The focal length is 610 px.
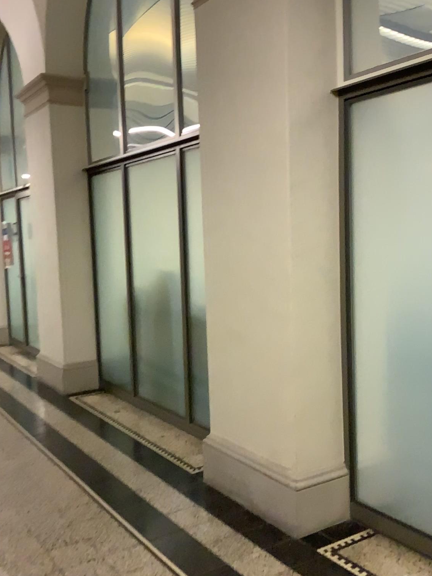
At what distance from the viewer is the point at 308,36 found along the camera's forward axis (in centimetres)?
296

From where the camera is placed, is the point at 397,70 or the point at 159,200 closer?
the point at 397,70

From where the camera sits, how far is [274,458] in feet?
10.4

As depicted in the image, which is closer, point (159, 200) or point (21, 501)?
point (21, 501)

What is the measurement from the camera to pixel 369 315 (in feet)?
9.87

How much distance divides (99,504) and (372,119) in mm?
2517

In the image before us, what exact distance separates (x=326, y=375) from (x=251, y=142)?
4.08 feet

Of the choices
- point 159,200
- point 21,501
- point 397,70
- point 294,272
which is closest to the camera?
point 397,70

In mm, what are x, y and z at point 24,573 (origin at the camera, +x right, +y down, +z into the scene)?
(-852, 1271, 2729)

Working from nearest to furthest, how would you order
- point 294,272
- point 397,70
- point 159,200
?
point 397,70
point 294,272
point 159,200

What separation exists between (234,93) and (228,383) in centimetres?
160

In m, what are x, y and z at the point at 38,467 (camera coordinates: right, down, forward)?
(-1.16, 1.18, 4.03)

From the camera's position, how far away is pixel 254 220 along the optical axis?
3154 millimetres

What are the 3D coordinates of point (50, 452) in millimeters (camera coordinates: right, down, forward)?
(-1162, 1156, 4296)

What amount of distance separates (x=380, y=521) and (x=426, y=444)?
21.1 inches

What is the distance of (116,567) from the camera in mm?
2768

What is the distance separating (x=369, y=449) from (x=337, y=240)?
1.06m

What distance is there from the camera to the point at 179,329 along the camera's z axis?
4.65m

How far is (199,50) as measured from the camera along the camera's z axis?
3.41m

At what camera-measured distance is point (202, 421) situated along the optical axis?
4.55 metres

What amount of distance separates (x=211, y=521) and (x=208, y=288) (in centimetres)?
128

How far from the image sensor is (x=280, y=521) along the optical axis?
3.08 meters
